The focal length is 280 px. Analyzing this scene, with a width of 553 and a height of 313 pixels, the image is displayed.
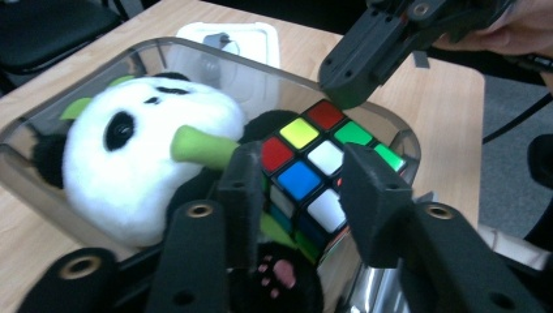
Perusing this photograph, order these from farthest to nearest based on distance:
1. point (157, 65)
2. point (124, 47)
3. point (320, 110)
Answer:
1. point (124, 47)
2. point (157, 65)
3. point (320, 110)

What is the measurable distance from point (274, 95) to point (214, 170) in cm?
9.7

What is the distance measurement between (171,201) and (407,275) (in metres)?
0.14

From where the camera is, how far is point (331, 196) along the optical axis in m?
0.13

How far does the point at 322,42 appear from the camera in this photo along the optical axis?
476mm

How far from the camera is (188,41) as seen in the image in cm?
24.7

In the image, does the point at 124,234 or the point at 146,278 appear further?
the point at 124,234

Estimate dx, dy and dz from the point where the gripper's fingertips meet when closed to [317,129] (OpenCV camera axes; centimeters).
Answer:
(1.2, -2.1, 3.3)

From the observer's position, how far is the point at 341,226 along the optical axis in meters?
0.12

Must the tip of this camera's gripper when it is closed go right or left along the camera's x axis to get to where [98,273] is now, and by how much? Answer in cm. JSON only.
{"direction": "left", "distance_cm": 4.3}

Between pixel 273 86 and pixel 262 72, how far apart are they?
0.54 inches

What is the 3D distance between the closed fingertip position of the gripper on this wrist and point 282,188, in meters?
0.02

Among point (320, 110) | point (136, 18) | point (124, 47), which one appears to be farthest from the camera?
point (136, 18)

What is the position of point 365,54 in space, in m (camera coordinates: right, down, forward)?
(0.036, -0.042, 0.115)

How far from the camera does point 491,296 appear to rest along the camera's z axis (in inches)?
1.81

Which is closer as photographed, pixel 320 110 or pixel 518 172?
pixel 320 110

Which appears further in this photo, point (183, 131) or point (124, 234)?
point (124, 234)

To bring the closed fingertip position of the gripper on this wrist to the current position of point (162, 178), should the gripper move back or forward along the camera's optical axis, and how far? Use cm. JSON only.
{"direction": "forward", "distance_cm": 5.3}

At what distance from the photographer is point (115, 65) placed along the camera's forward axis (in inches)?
8.57

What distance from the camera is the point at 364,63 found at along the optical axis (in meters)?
0.11

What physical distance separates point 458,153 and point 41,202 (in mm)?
390

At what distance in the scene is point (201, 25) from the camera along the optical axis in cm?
50.4

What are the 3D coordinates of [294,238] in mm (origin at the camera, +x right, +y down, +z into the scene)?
(9, 41, 142)

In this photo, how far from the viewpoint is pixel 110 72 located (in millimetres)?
214

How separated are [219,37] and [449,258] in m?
0.49

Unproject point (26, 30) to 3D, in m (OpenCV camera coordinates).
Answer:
(-0.758, -0.383, 0.854)

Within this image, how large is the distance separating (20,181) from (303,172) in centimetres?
15.4
